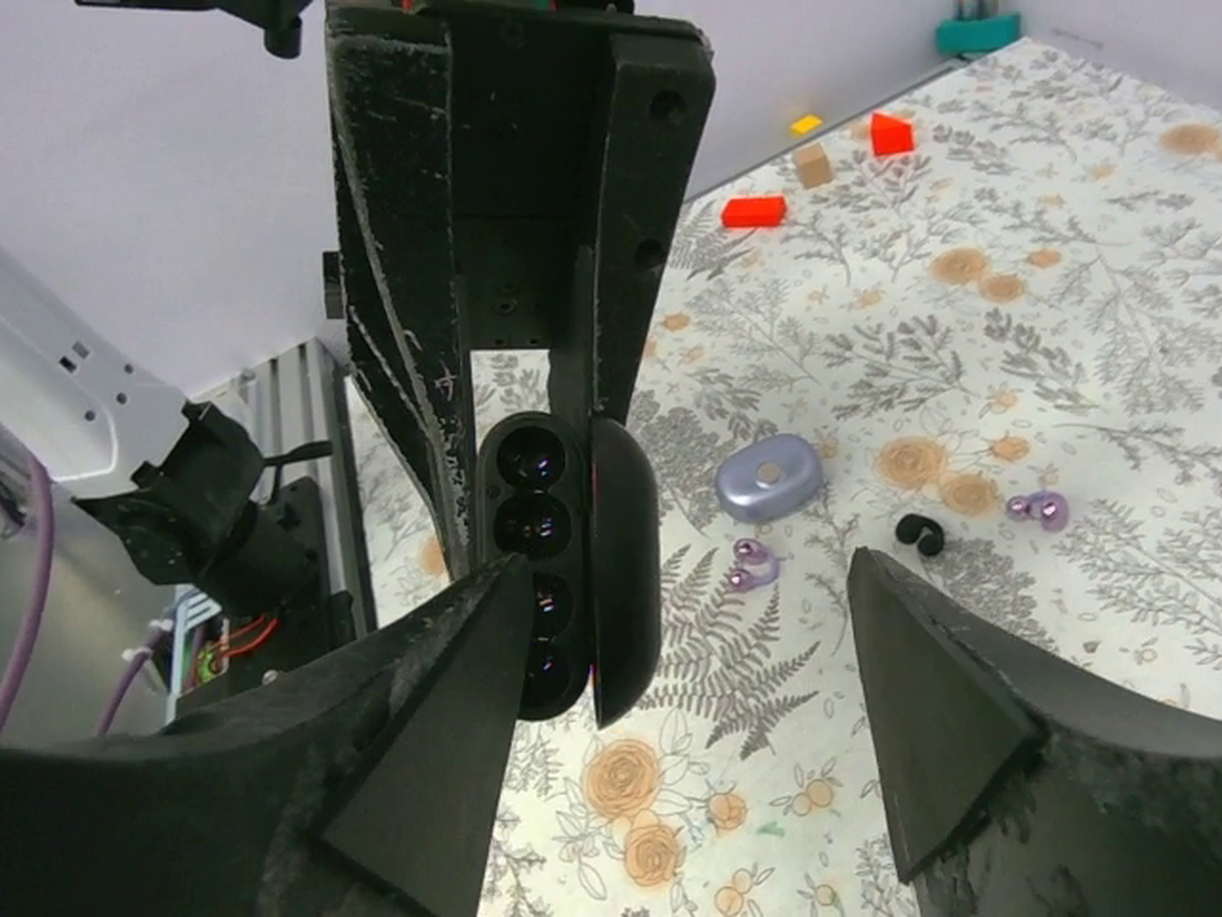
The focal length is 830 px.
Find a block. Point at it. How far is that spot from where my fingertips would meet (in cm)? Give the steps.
Where the fingertips would meet: pixel (688, 569), depth ≈ 14.9 cm
Block: pixel (749, 211), depth ≈ 69.2 cm
Ahead = object depth - fingertip depth = 69.2 - 14.9 = 54.3 cm
Right of the fingertips ≈ 4.8 cm
Down from the fingertips ≈ -23.4 cm
Straight-line distance = sqrt(ahead^2 + right^2 + down^2) = sqrt(54.3^2 + 4.8^2 + (-23.4)^2) = 59.3 cm
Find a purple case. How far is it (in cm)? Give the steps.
Location: (766, 482)
Edge pixels: (718, 498), (820, 460)
Span in the image = sqrt((820 - 718)^2 + (498 - 460)^2) = 109 px
Physical span ≈ 6.3 cm
Depth = focal length * physical span / span in the image = 830 * 6.3 / 109 = 48.0 cm
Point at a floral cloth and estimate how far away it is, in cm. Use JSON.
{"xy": [1116, 304], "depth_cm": 51.7}
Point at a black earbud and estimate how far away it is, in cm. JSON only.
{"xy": [919, 533], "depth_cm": 44.5}
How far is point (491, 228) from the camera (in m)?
0.198
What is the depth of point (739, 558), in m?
0.471
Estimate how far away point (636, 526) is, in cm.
16.4
